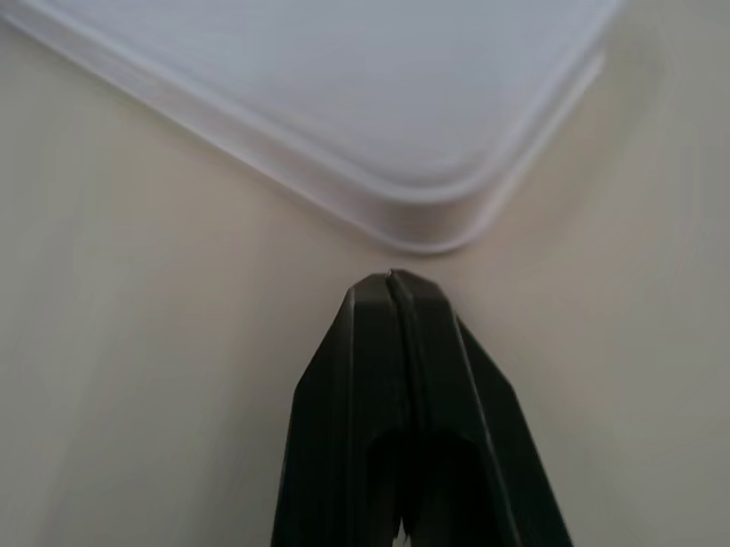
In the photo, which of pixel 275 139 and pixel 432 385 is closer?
pixel 432 385

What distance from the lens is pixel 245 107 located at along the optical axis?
103mm

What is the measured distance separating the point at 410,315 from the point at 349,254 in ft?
0.13

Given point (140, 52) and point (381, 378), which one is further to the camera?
point (140, 52)

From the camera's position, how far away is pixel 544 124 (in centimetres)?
10.5

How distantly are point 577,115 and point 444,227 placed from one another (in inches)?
1.92

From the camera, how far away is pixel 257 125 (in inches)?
3.97

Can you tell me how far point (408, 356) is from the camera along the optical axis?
0.06 m

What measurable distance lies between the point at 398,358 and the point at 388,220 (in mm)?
41

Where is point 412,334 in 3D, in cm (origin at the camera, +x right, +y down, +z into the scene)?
(0.8, 0.9, 6.7)

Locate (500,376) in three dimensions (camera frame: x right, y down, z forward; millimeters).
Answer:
(20, 15, 64)

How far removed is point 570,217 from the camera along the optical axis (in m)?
0.10

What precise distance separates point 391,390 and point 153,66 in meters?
0.10

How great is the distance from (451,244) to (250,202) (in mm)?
54

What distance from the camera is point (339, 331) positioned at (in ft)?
0.23

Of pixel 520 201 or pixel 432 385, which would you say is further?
pixel 520 201

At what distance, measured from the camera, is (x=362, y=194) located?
0.309ft

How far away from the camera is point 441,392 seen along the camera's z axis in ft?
0.19

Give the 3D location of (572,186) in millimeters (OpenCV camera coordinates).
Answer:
(49, -20, 103)

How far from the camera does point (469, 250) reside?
9.9cm
